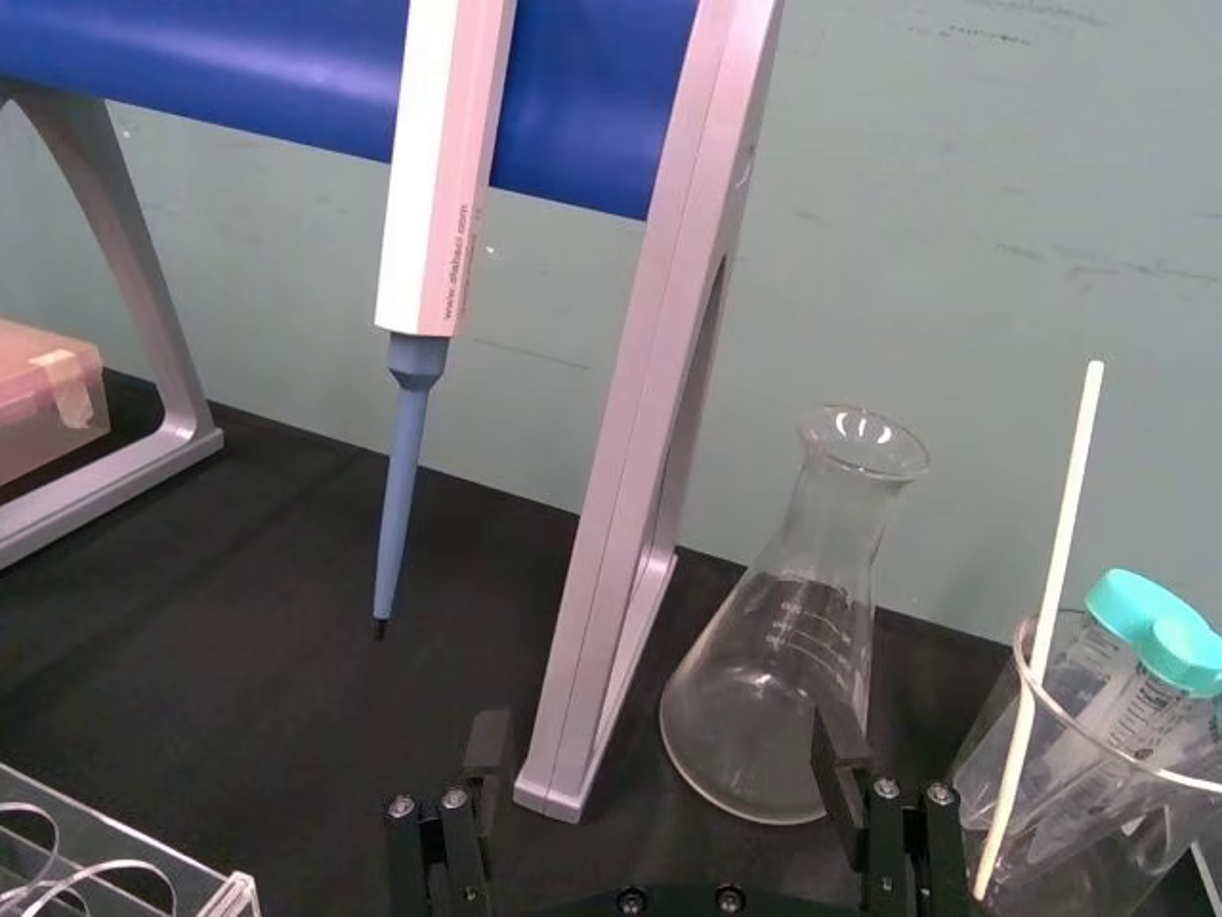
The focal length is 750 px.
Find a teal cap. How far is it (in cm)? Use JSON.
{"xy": [1180, 650], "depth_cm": 21.9}
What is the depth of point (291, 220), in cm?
72.8
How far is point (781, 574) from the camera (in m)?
0.25
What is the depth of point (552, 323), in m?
0.69
